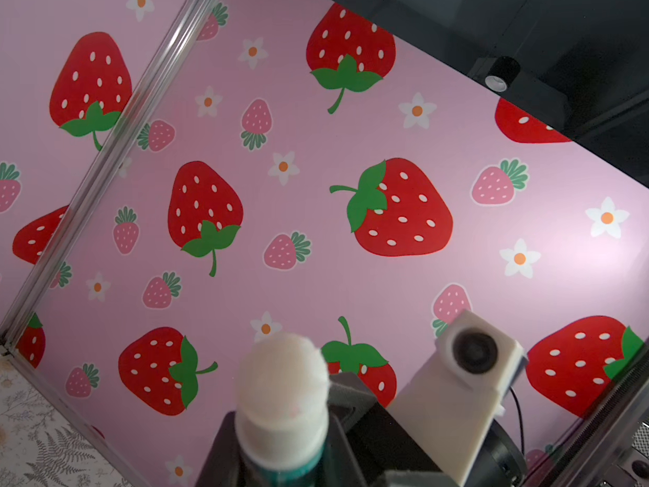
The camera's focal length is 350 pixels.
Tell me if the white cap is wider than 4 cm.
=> no
